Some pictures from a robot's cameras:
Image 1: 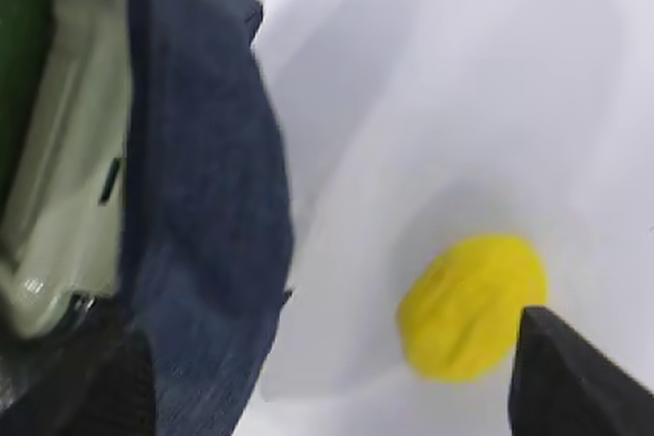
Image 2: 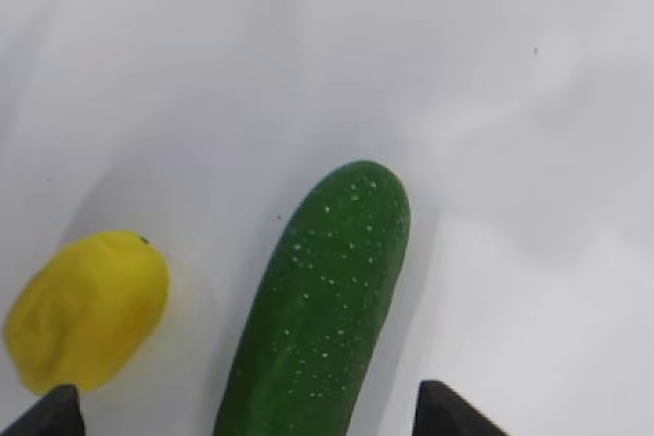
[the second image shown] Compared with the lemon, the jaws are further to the right in the image.
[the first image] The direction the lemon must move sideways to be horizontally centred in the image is left.
